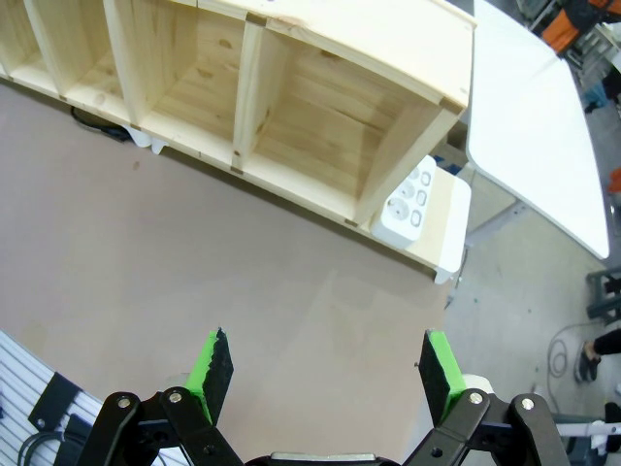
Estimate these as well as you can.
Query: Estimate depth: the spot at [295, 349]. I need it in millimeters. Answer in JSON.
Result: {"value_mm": 504}
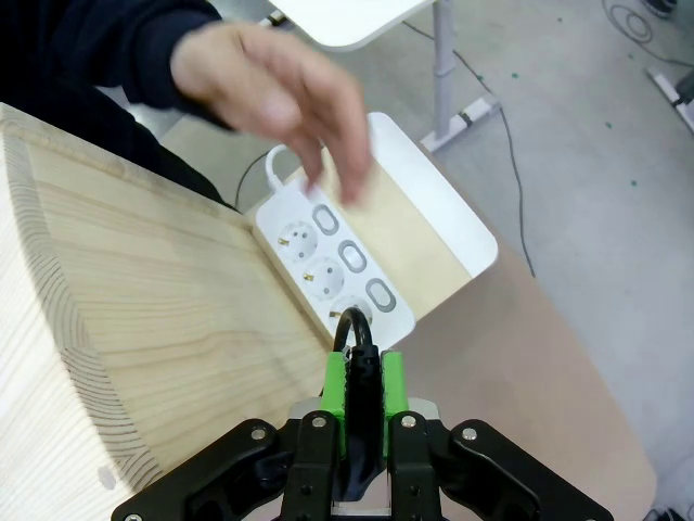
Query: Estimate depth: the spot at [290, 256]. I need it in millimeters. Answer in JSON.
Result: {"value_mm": 359}
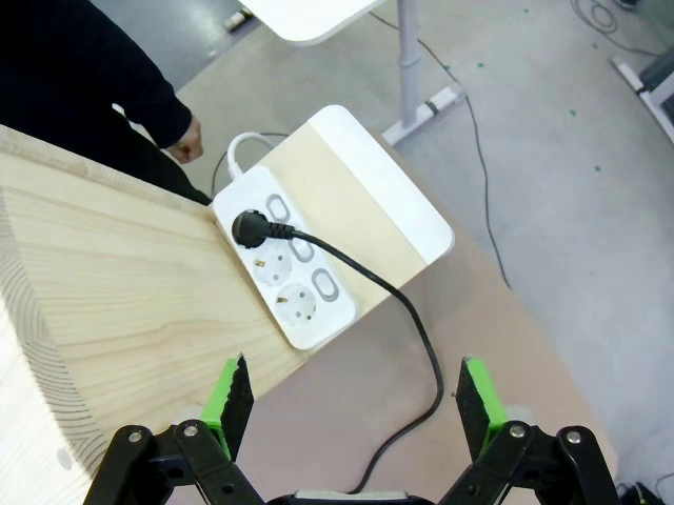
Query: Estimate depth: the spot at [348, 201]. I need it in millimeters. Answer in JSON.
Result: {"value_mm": 382}
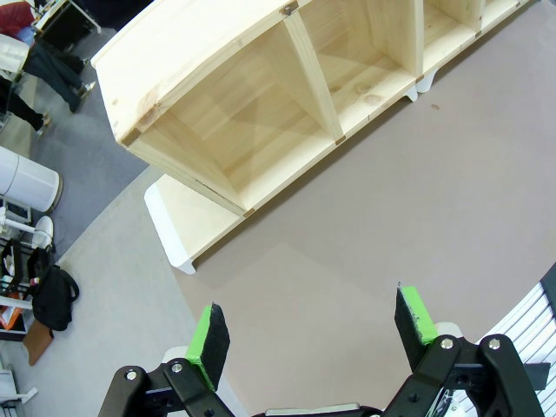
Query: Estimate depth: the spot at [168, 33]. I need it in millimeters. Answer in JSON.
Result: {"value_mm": 287}
